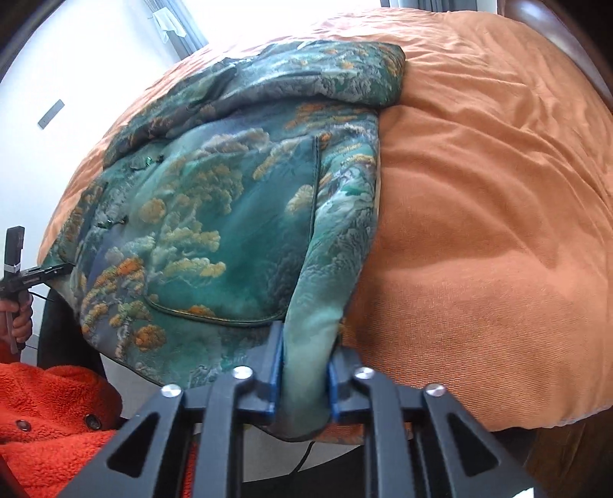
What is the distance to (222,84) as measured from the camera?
26.2cm

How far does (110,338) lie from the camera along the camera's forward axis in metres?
0.144

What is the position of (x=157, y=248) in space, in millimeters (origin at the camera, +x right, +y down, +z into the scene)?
(-112, -13, 161)

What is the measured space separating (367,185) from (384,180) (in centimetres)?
3.0

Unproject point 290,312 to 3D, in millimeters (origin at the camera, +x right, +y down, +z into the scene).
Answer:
(-5, 20, 101)

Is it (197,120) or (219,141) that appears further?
(197,120)

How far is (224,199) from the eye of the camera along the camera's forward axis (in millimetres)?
159

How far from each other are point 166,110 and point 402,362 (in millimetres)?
426

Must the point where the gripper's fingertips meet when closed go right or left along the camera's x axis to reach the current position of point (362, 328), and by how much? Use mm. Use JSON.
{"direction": "right", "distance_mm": 30}

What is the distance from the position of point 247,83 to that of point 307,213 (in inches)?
9.09

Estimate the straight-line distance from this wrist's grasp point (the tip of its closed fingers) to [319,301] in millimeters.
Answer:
38

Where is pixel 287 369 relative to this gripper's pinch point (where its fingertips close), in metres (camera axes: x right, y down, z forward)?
(-0.006, 0.005, -0.042)

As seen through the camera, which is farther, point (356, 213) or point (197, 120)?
point (197, 120)

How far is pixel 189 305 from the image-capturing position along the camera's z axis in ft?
0.447

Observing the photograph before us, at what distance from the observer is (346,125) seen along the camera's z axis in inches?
6.60

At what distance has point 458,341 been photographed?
9.4 centimetres

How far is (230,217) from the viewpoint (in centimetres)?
15.2

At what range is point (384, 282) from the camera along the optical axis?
12.0 cm

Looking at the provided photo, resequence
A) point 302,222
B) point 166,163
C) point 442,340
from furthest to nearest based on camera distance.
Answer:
point 166,163 → point 302,222 → point 442,340

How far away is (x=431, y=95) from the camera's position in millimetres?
185

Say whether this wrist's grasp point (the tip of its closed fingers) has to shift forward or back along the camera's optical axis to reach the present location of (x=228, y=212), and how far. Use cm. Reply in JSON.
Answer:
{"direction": "forward", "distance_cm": 2.5}

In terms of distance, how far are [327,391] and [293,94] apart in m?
0.250

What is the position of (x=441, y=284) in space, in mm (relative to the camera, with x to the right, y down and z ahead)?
(75, 10, 110)

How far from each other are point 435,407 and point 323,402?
4.4cm

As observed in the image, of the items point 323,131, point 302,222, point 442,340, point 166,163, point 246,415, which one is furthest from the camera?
point 166,163

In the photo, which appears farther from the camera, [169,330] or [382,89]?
[382,89]

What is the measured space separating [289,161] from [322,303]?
0.362 ft
